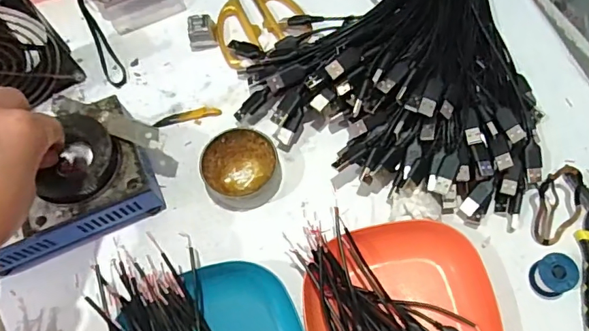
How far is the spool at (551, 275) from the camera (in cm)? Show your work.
Edges: (528, 275), (580, 275)
Physical size ~ 4.1 cm
Size in pixels = 580 - 528 = 52 px
Focal length ~ 480 px
Distance = focal length * physical size / size in pixels = 480 * 4.1 / 52 = 37.8 cm
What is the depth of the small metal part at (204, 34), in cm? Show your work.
Edges: (202, 14), (202, 49)
Physical size ~ 3.4 cm
Size in pixels = 49 - 14 = 35 px
Distance = focal length * physical size / size in pixels = 480 * 3.4 / 35 = 46.6 cm
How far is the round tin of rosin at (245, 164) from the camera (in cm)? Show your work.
Edges: (240, 127), (240, 211)
Physical size ~ 7.2 cm
Size in pixels = 211 - 127 = 84 px
Distance = focal length * physical size / size in pixels = 480 * 7.2 / 84 = 41.1 cm
